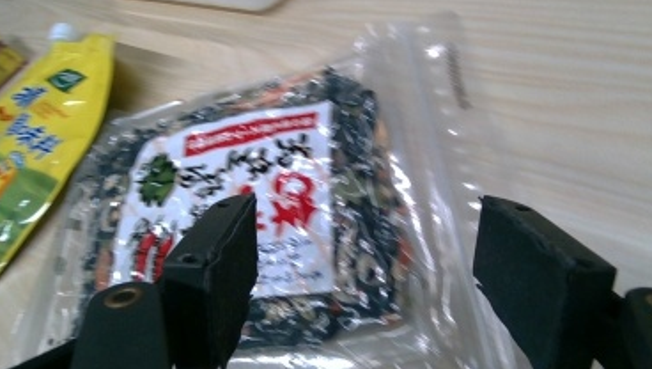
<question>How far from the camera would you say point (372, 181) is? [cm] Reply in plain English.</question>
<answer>The camera is separated from point (372, 181) by 17.4 cm.</answer>
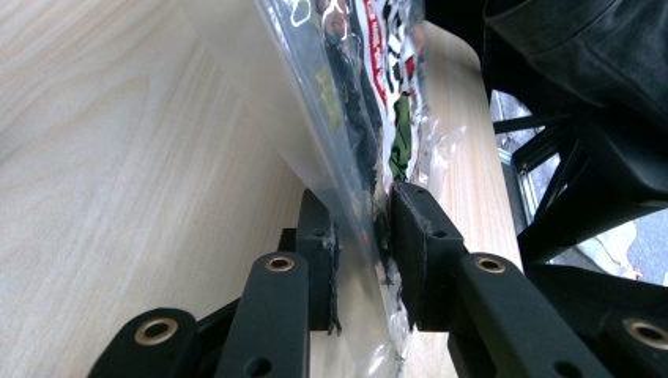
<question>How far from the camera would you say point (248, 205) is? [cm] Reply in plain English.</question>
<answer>The camera is separated from point (248, 205) by 15.8 cm.</answer>
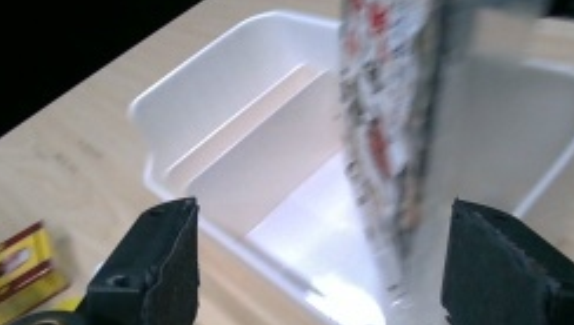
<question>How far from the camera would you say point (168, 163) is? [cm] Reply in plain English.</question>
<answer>The camera is separated from point (168, 163) by 34.2 cm.</answer>
